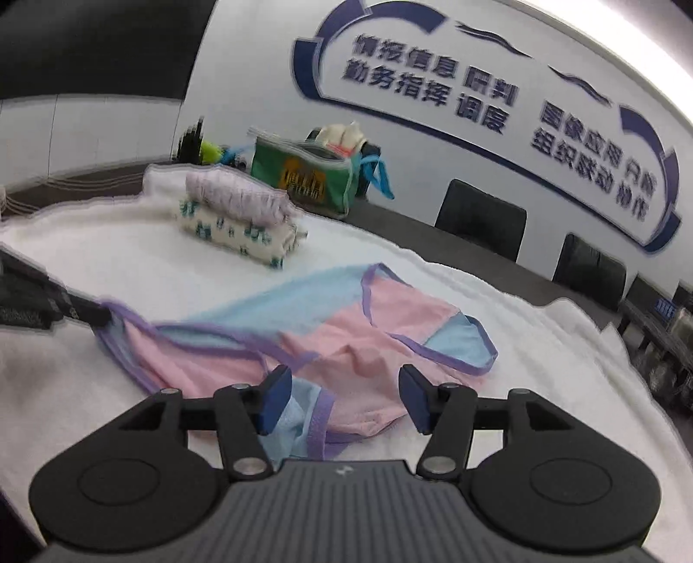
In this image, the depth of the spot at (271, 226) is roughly forty-six centimetres.
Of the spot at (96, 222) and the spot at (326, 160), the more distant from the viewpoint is the spot at (326, 160).
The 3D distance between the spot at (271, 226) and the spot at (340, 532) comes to forty-five centimetres.
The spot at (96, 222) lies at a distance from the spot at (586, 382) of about seventy-seven centimetres.
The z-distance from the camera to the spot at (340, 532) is four centimetres.
